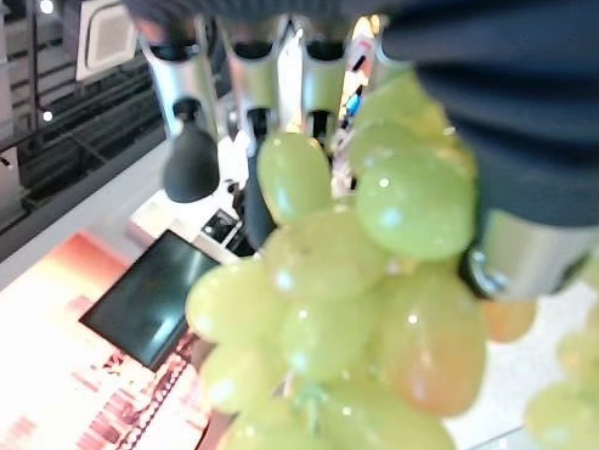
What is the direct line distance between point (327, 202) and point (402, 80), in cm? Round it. 4 centimetres
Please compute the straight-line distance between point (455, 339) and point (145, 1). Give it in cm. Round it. 10 centimetres
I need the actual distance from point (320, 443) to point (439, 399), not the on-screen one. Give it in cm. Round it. 3 centimetres
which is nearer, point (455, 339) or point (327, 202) Point (455, 339)
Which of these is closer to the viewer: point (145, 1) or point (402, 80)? Point (145, 1)
